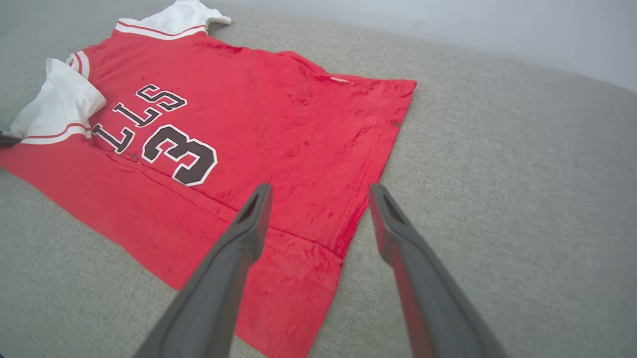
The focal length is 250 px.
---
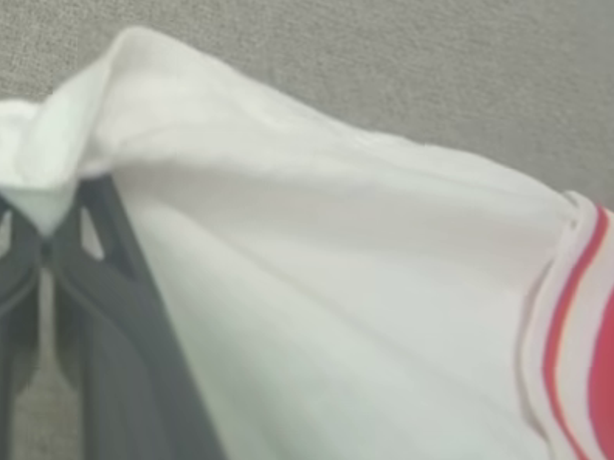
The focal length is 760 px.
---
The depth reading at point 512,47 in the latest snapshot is 323 millimeters.
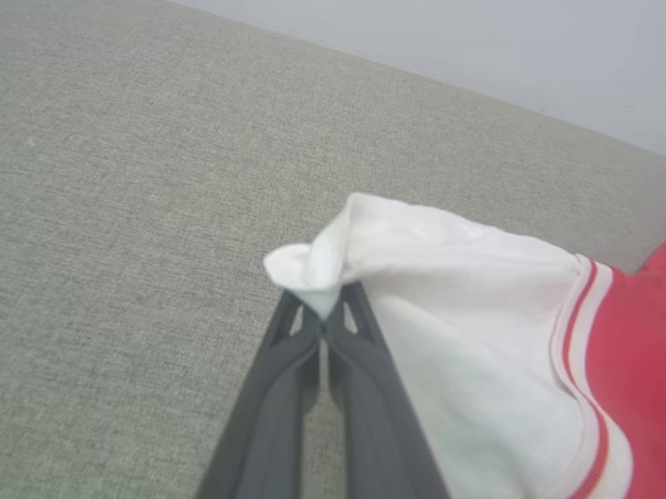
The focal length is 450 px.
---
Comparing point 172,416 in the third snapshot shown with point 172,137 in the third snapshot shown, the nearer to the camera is point 172,416 in the third snapshot shown.
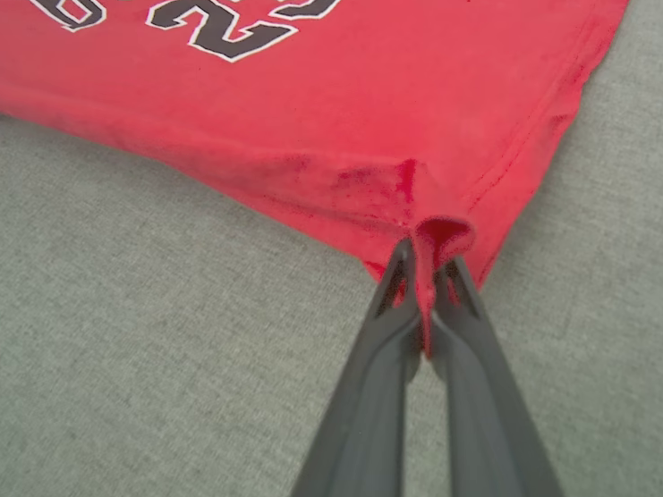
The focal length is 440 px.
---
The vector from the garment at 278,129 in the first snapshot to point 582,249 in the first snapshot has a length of 271 millimeters.
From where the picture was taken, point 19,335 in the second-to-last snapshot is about 156 millimeters away.
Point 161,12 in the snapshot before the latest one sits 371 millimeters from the camera.
